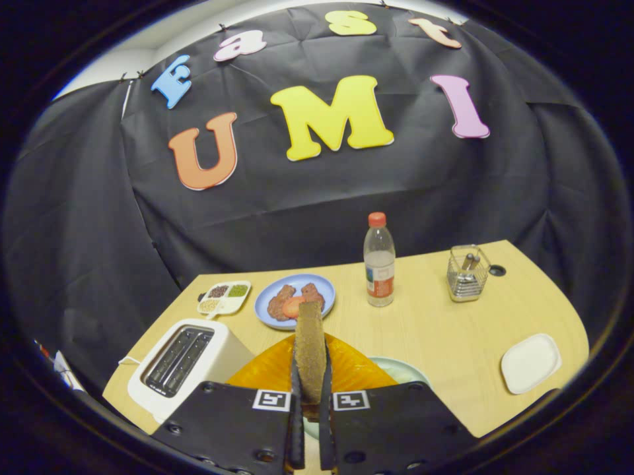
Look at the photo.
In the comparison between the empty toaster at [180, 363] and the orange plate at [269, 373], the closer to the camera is the orange plate.
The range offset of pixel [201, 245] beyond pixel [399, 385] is seven hundred fifty-two millimetres.
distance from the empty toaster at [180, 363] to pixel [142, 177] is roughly nine hundred thirty-seven millimetres
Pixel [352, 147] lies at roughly six hundred forty-six millimetres from the camera.
